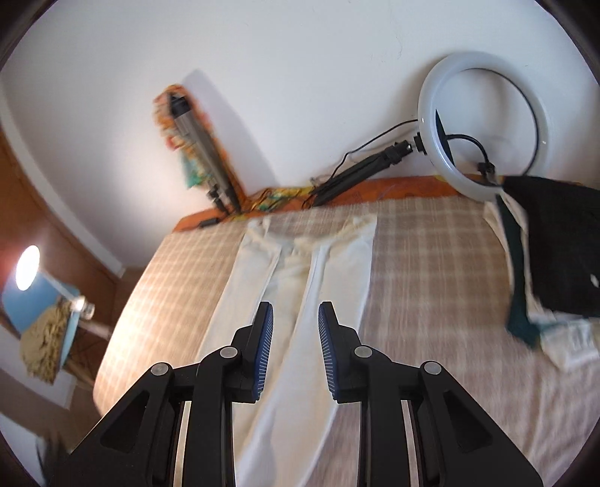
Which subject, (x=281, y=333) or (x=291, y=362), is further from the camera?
(x=281, y=333)

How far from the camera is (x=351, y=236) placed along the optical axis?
0.322m

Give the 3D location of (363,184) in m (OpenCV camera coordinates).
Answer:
(0.130, -0.125, 0.422)

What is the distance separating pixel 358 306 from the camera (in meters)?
0.265

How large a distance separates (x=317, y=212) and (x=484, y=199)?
0.299m

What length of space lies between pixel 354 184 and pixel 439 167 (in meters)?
0.150

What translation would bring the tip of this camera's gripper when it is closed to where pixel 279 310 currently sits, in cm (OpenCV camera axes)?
(-2.4, 4.8, 17.8)

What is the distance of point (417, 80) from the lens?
24.6cm

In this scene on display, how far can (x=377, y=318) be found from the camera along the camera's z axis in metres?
0.247

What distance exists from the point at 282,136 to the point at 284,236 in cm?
19.3

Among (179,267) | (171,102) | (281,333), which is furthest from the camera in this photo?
(179,267)

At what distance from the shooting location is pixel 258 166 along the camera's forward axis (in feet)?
1.563

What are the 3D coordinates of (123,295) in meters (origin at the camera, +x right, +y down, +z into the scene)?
(-1.179, 0.324, 1.225)

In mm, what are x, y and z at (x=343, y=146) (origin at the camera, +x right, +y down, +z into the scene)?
(87, -186, 386)

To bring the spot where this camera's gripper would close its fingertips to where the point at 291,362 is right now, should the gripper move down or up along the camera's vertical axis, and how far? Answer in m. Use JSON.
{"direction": "down", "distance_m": 0.098}

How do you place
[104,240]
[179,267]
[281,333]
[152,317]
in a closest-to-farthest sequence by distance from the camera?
1. [281,333]
2. [152,317]
3. [179,267]
4. [104,240]

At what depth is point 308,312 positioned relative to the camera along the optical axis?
0.936ft

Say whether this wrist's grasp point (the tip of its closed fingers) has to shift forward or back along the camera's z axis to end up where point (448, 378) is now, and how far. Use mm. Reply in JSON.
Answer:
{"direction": "back", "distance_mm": 71}

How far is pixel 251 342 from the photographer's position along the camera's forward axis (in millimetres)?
83

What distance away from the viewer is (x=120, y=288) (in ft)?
4.299

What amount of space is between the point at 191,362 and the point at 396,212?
1.320ft

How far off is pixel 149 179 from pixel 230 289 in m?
0.515

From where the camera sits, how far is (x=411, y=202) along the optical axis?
0.340m

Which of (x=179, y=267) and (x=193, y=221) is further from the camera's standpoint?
(x=193, y=221)

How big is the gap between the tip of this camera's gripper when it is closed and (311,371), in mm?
146

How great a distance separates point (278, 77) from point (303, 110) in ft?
0.252

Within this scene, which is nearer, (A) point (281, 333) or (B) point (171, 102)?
(A) point (281, 333)
